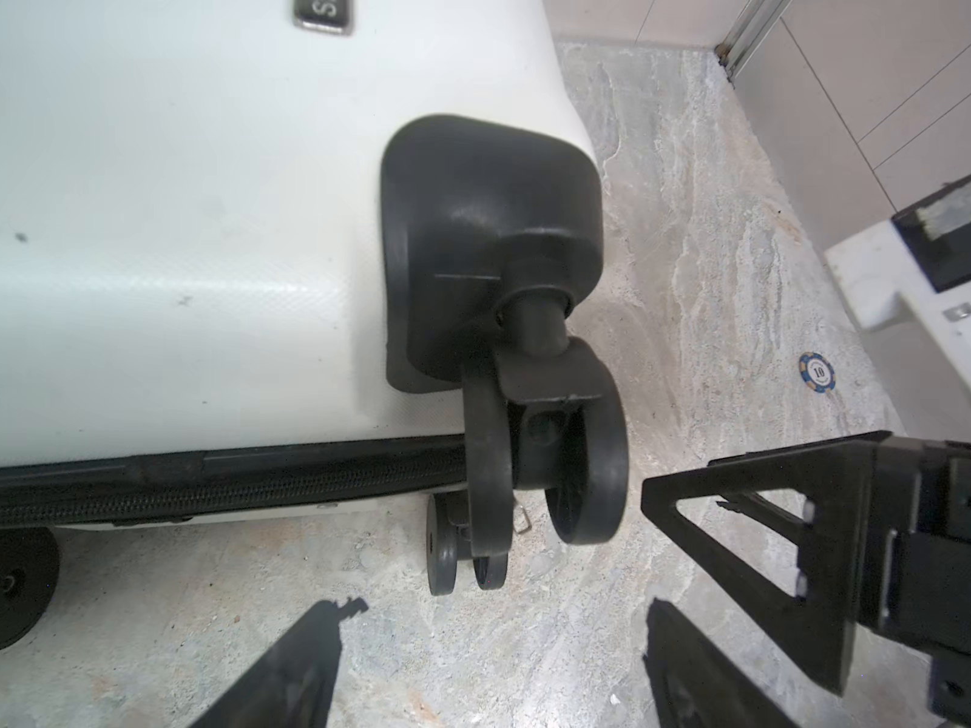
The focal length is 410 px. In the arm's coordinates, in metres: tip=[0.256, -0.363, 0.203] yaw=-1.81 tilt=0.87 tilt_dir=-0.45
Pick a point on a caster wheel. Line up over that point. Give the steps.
Caster wheel: at (441, 532)
Where the gripper would land: (419, 580)
Gap right in the picture ~ 0.008 m
Gap up in the picture ~ 0.026 m
Picture right, in the arm's axes = (cos(yaw), sin(yaw)) = (cos(-1.81), sin(-1.81)) = (-0.237, -0.972)
Picture up, in the arm's axes = (-sin(yaw), cos(yaw)) = (0.972, -0.237)
Move = gap right * picture right + gap up * picture up = 0.008 * (-0.237, -0.972) + 0.026 * (0.972, -0.237) = (0.023, -0.014) m
New position = tip + move = (0.256, -0.363) + (0.023, -0.014) = (0.279, -0.377) m
Distance to move = sqrt(0.023**2 + (-0.014)**2) = 0.027 m
Lined up already (within 0.02 m)? 0.027 >= 0.02, so no
